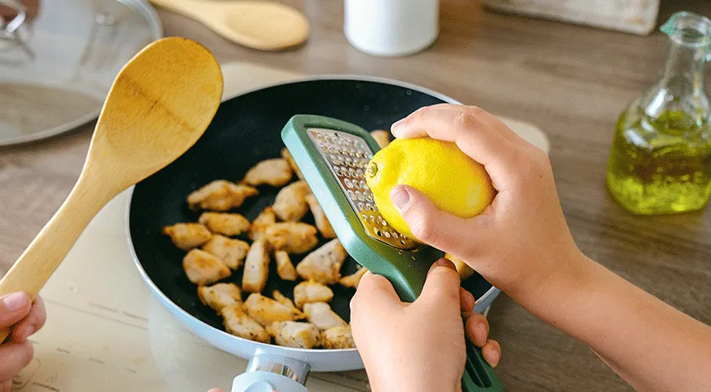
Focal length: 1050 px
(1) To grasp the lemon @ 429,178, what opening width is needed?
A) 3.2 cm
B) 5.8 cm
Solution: B) 5.8 cm
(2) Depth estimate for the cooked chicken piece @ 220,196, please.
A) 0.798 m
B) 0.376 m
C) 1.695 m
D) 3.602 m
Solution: A) 0.798 m
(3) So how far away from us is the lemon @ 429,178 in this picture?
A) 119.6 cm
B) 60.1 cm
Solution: B) 60.1 cm
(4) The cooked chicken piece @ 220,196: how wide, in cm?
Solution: 2.4 cm.
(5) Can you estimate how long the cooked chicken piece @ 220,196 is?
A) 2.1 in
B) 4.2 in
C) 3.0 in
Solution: A) 2.1 in
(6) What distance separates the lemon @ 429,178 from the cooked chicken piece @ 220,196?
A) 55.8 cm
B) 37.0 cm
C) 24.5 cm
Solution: C) 24.5 cm
